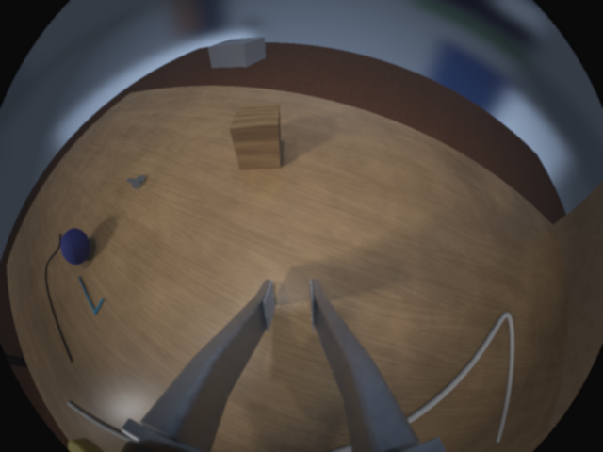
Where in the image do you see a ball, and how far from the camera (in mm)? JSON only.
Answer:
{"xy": [78, 246], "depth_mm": 119}

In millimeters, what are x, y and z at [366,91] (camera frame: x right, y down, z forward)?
(692, -1420, 1720)

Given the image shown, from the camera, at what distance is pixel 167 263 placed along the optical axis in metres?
0.150

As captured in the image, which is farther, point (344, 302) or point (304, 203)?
point (304, 203)

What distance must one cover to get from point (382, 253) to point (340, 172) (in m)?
0.096

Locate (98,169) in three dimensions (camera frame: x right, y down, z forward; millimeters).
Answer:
(-351, -97, 210)

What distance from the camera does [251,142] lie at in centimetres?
17.2

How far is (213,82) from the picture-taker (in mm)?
1788

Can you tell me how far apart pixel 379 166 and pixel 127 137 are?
1.400 feet

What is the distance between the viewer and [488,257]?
16.4cm

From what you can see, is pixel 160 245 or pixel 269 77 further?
pixel 269 77

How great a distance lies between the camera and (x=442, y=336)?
12.7 centimetres

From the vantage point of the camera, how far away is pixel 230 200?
0.604 ft

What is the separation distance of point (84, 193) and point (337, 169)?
0.394 m

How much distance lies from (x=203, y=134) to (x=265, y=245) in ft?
0.632

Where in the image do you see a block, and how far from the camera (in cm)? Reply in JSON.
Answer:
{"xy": [257, 137], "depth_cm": 16.7}

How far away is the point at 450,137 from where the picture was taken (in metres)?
1.463

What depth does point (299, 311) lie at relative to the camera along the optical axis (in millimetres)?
140

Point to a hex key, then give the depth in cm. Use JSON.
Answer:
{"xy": [100, 303], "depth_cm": 11.9}

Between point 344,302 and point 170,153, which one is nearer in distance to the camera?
point 344,302
